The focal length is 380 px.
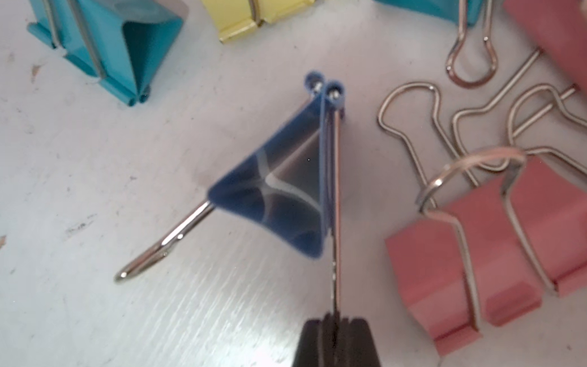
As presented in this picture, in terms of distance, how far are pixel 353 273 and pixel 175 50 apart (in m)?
0.092

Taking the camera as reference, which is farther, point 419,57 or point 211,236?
point 211,236

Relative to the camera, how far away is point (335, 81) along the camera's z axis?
11.2 cm

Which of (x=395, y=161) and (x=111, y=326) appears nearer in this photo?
(x=395, y=161)

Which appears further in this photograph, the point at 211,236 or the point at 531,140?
the point at 211,236

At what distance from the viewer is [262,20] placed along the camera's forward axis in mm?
121

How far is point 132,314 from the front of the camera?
145 mm

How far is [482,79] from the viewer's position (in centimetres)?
10.5

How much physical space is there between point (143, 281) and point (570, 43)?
14.9cm

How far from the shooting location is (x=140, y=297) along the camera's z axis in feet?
0.472

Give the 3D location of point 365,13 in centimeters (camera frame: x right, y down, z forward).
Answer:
(2.3, -5.1, 11.4)

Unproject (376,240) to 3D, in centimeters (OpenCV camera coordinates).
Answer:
(2.7, 1.6, 12.1)

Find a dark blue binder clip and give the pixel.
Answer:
(283, 186)

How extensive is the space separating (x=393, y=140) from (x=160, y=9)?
8.7 cm

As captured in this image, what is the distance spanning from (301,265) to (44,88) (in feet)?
0.365

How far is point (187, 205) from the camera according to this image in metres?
0.137

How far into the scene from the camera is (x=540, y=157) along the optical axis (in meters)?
0.104

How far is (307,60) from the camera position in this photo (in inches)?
4.77
